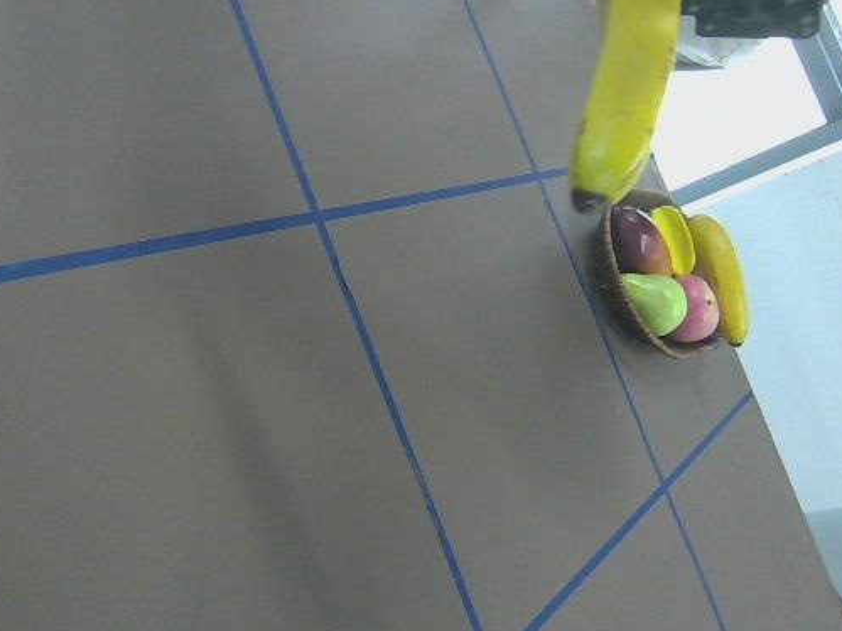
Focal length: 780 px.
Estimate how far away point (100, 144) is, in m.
0.53
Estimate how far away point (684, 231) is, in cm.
103.3
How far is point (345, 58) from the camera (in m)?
0.74
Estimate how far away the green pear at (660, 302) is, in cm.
93.6
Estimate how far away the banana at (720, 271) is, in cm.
101.2
